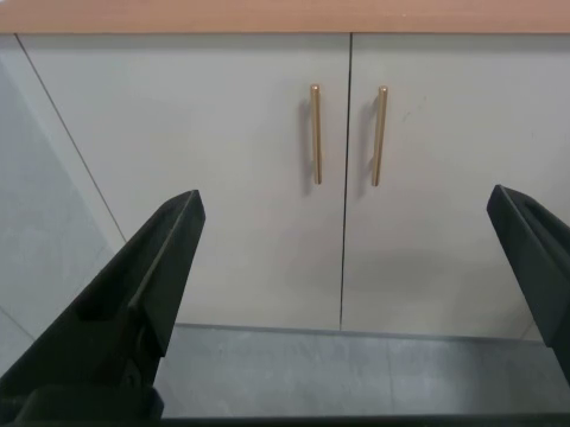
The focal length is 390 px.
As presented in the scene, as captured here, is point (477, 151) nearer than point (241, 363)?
Yes

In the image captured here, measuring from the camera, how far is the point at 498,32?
1.280ft

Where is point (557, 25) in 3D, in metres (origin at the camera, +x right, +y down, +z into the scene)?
(0.286, -0.199, 0.381)

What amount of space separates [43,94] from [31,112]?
0.040 metres

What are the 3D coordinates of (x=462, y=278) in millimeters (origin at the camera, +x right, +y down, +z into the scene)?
(327, 120, 683)

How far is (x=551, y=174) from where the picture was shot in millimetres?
509

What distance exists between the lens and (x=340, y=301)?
0.773m

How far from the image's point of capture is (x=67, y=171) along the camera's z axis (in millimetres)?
616

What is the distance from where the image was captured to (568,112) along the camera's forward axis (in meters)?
0.447

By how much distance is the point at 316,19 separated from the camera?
414mm

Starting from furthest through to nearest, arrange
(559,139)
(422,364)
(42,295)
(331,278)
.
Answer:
(422,364), (331,278), (42,295), (559,139)

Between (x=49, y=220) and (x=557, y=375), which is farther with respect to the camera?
(x=557, y=375)

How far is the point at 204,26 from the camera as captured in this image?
43.4 centimetres

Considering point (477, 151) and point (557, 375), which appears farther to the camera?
point (557, 375)

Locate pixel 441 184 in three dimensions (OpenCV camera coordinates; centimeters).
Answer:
(22.7, -4.2, 54.5)

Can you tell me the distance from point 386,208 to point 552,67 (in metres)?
0.281

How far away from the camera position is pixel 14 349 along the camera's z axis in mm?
542

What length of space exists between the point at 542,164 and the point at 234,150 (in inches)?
16.83

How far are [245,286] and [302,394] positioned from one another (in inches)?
11.88

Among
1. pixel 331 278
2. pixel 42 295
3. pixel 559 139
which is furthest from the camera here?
pixel 331 278

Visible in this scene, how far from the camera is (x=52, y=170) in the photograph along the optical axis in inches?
23.33

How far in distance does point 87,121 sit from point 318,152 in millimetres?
320
